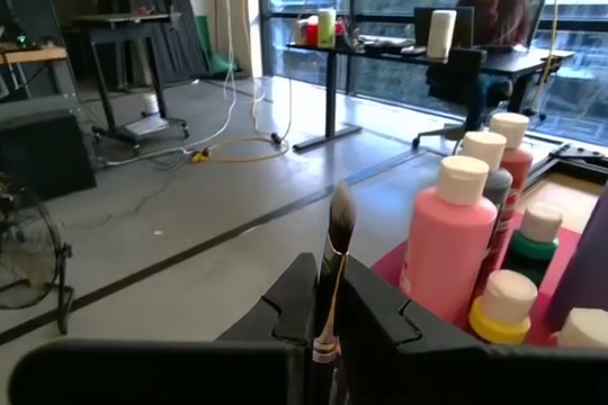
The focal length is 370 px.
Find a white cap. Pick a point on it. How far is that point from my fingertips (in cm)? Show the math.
Where the fingertips would meet: pixel (322, 270), depth ≈ 11.0 cm
White cap: pixel (463, 170), depth ≈ 21.3 cm
Forward = object depth − fingertip depth = 21.3 − 11.0 = 10.3 cm
Right of the fingertips ≈ 9.3 cm
Down from the fingertips ≈ -4.0 cm
Distance = √(forward² + right² + down²) = √(10.3² + 9.3² + (-4.0)²) = 14.4 cm
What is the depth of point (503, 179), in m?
0.260
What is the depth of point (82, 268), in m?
1.684
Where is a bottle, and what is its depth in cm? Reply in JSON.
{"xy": [454, 214], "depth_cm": 21.9}
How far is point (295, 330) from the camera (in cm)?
6.3
